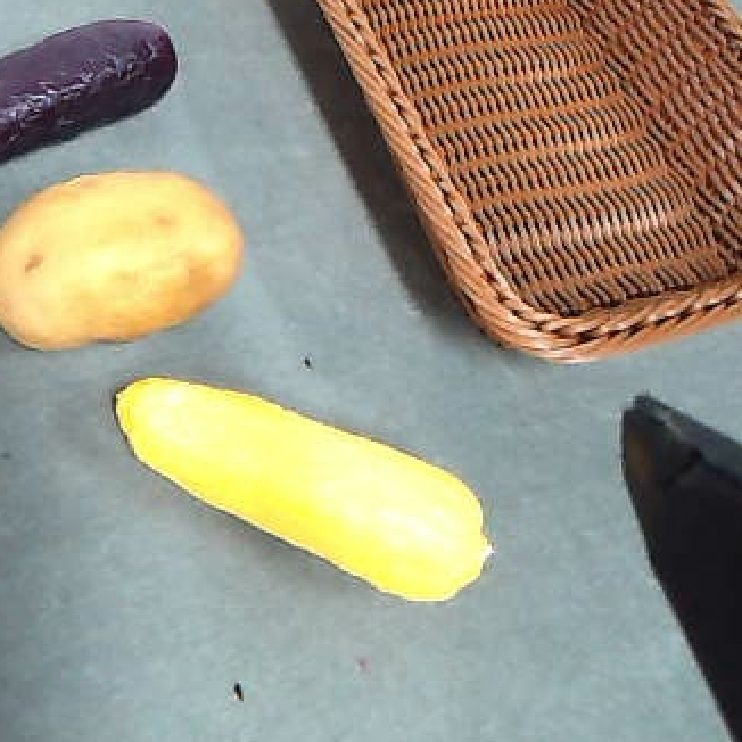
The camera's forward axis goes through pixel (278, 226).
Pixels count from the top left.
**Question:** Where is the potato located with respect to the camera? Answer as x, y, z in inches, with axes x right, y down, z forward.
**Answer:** (-2.3, 0.4, 14.1)

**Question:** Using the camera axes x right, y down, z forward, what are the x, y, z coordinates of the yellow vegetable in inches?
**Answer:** (0.3, 3.4, 13.4)

